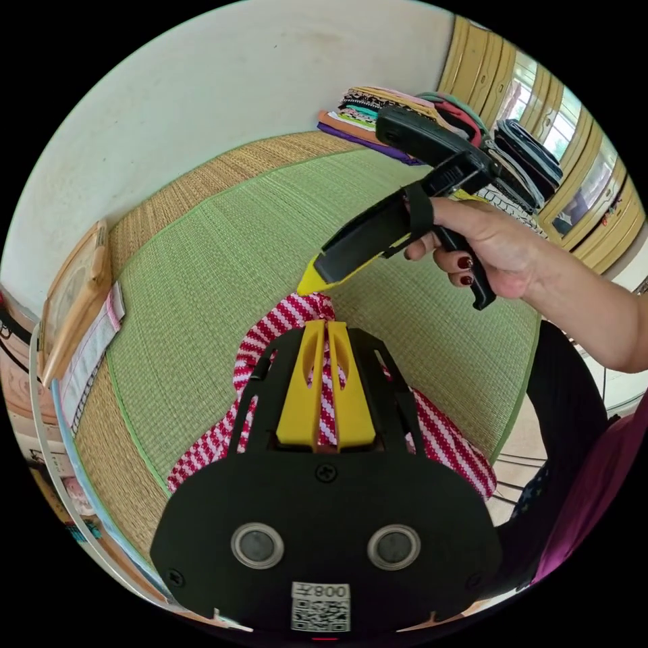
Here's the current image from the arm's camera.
1. Find the depth of the point at (413, 284). I need it in centimeters. Roughly is fine. Write numbers in words.
thirty-one centimetres
2. Distance, the point at (165, 257) to the point at (214, 246) (centimeters)? Roughly is fine. Write numbers in words.
twelve centimetres
3. Checking: how far is the point at (474, 391) from my camera right now (centimeters)? Roughly is fine. Write numbers in words.
twenty-five centimetres
4. What's the distance from my viewpoint to the point at (310, 251) (centimeters)? Roughly is fine. Write numbers in words.
thirty-two centimetres
5. camera to the point at (173, 436) distance pls
I need it in centimeters. Roughly is fine. Write numbers in words.
twenty centimetres
6. The point at (165, 257) — depth (centimeters)? Roughly is fine. Write numbers in words.
thirty centimetres
